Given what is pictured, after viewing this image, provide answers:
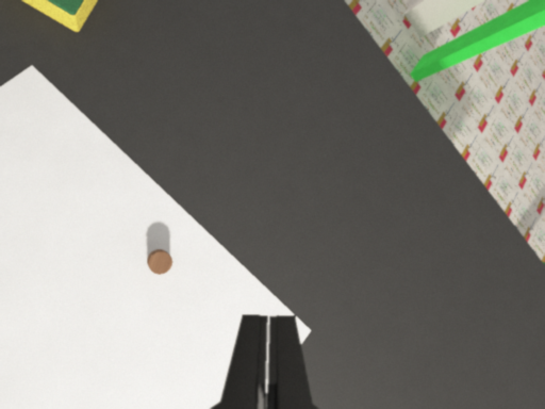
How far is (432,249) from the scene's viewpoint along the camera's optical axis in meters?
0.60

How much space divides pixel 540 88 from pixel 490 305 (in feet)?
6.69

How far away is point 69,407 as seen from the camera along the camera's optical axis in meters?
0.36

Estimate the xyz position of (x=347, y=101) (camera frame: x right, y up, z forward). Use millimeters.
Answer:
(119, 164, 525)

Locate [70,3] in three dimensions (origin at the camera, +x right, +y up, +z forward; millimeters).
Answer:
(-203, 202, 333)

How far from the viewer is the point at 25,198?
34.6cm

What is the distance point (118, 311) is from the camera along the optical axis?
1.249ft

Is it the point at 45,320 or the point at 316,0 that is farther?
the point at 316,0

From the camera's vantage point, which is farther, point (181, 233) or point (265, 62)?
point (265, 62)

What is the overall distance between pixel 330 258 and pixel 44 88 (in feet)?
1.38

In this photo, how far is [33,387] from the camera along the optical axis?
1.133 feet

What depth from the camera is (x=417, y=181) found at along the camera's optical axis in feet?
1.93

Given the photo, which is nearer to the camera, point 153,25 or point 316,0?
point 153,25

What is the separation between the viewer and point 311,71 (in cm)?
49.8

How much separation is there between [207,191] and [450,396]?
588mm

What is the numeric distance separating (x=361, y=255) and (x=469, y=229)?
0.883 feet

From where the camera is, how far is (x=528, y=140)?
6.455 ft
